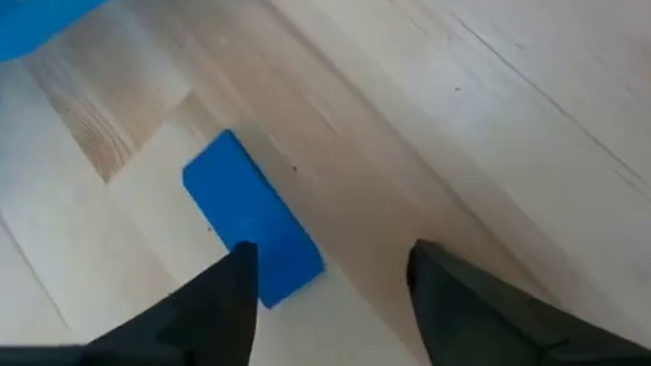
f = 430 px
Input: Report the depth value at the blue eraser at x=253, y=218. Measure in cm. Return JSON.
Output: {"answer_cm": 11.8}
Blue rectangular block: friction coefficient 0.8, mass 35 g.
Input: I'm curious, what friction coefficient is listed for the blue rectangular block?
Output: The blue rectangular block's friction coefficient is listed as 0.8.
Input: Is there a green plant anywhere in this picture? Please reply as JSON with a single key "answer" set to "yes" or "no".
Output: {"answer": "no"}
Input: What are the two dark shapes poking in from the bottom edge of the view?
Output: gripper fingers
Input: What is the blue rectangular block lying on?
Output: a wooden surface
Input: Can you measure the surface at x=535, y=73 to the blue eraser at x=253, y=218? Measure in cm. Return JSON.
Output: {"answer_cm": 7.9}
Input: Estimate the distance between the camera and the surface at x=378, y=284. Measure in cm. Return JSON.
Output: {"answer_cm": 11.3}
